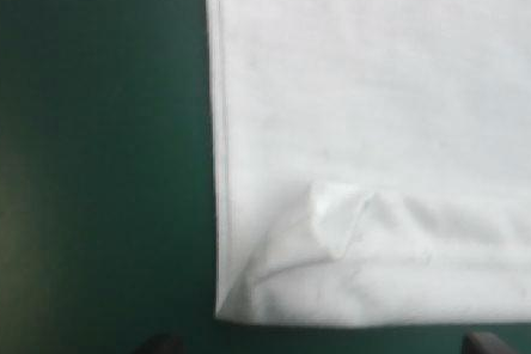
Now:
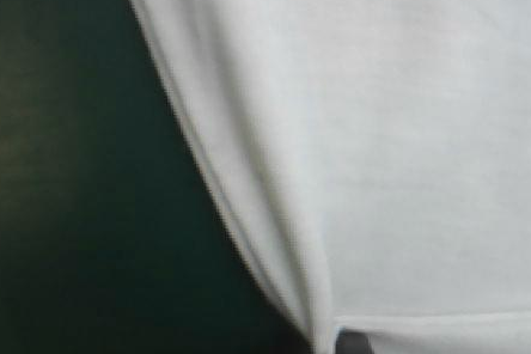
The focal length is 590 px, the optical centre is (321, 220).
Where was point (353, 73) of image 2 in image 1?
[362, 30]
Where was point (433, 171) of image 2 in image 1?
[409, 96]
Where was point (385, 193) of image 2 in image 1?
[378, 105]
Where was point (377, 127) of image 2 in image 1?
[375, 64]
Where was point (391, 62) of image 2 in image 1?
[385, 27]
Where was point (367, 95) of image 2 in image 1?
[370, 44]
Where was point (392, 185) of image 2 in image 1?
[383, 101]
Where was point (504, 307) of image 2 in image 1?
[455, 199]
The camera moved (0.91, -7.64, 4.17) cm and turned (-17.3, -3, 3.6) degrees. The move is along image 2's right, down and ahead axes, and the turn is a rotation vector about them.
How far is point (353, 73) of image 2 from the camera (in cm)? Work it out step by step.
Same point in image 1: (362, 30)
Lens distortion: small
Corrected for the turn = (362, 30) rotated by (17.3, 3, -3.6) degrees = (382, -201)
Disparity in y = -201 - 73 = -274 px
Pixels from centre = -201 - 220 = -421 px
Depth = (focal length * move down - pixels from centre * move ahead) / disparity = (590 * (-7.64) - (-421) * 4.17) / (-274) = (-4507.6 - (-1755.57)) / (-274) = -2752.03 / (-274) = 10.0 cm
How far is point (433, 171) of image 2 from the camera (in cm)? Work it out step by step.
Same point in image 1: (409, 96)
Lens distortion: small
Corrected for the turn = (409, 96) rotated by (17.3, 3, -3.6) degrees = (439, -119)
Disparity in y = -119 - 171 = -290 px
Pixels from centre = -119 - 220 = -339 px
Depth = (focal length * move down - pixels from centre * move ahead) / disparity = (590 * (-7.64) - (-339) * 4.17) / (-290) = (-4507.6 - (-1413.63)) / (-290) = -3093.97 / (-290) = 10.7 cm
